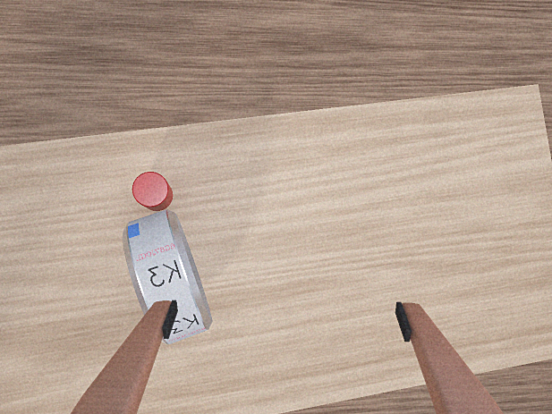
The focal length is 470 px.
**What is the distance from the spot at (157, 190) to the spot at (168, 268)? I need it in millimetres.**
67

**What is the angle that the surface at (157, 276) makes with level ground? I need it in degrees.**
4

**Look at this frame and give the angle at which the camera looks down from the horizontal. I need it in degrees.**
81

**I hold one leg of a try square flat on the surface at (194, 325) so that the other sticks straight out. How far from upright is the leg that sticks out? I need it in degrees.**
53

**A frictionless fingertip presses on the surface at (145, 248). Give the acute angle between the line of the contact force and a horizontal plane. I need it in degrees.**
60

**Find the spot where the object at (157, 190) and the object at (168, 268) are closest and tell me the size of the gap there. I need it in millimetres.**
5

